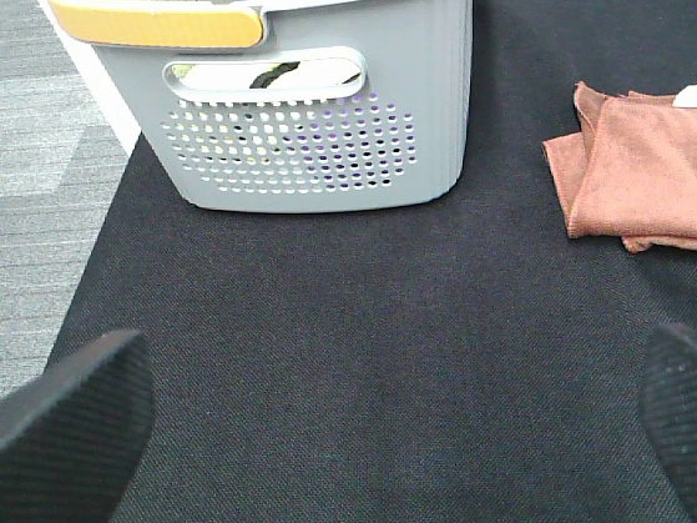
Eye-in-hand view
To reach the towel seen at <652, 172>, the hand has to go right.
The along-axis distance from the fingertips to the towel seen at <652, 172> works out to 284 mm.
